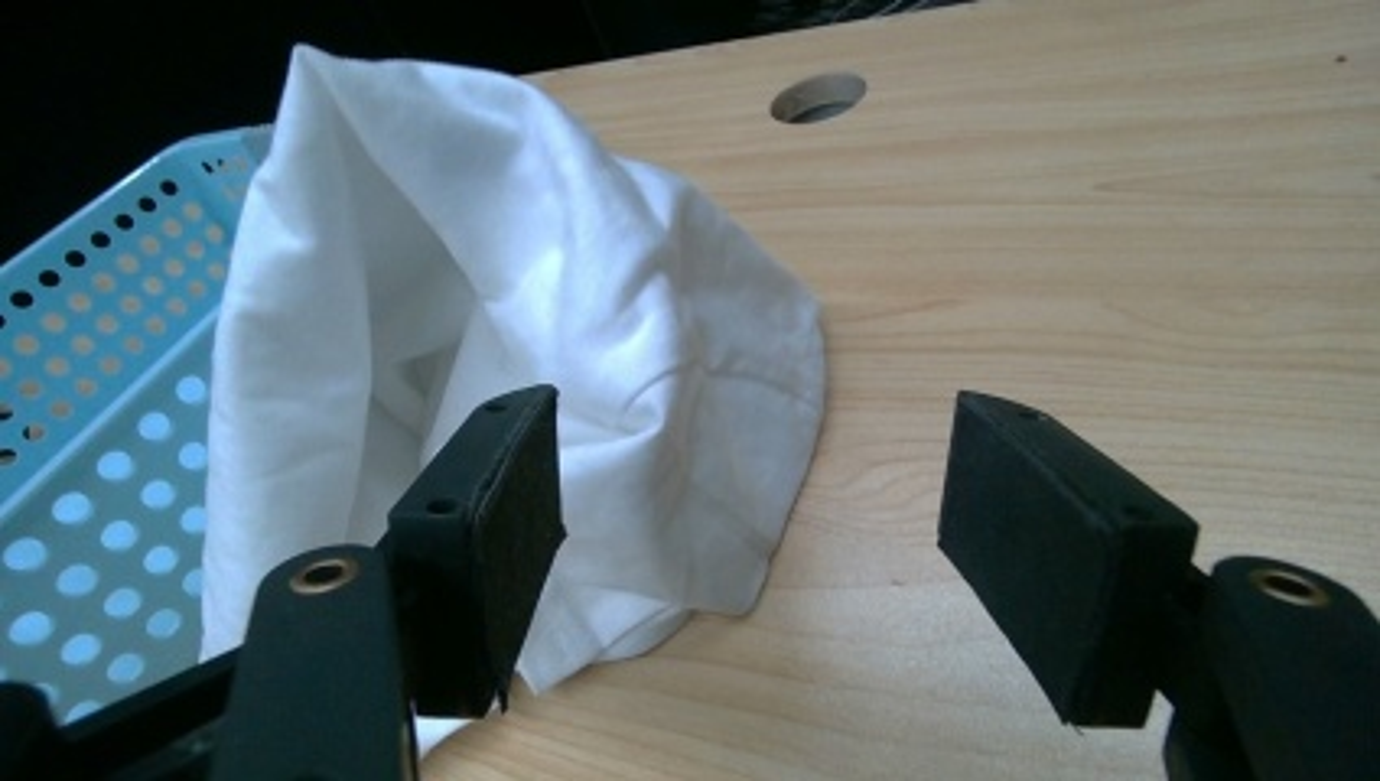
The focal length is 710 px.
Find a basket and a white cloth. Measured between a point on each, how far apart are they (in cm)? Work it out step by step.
Basket: pixel (112, 287), depth ≈ 36.5 cm
White cloth: pixel (473, 258), depth ≈ 17.0 cm
Difference across the image ≈ 24.9 cm
Depth difference = 36.5 - 17.0 = 19.5 cm
Straight-line distance = √(difference across the image² + depth difference²) = √(24.9² + 19.5²) = 31.6 cm
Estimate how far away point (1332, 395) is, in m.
0.180
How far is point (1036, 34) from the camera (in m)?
0.340
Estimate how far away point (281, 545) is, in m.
0.167
